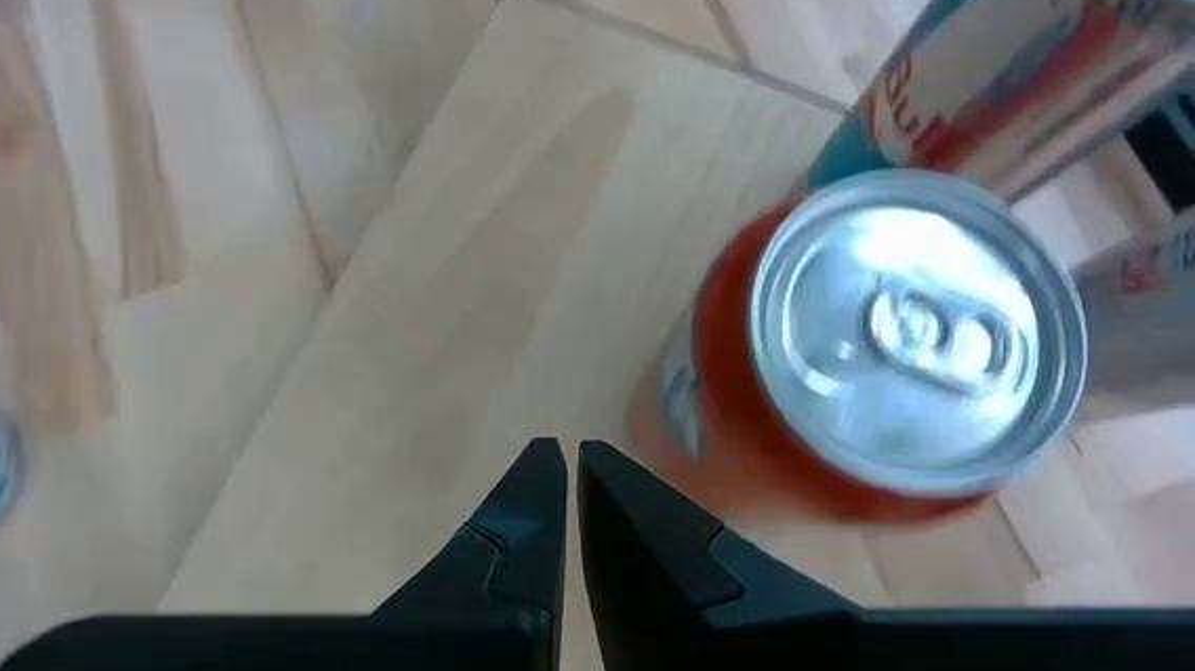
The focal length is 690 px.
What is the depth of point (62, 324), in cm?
29.7
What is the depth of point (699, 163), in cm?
25.4
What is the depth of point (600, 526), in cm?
8.7
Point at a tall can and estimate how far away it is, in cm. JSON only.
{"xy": [861, 385], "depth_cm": 11.1}
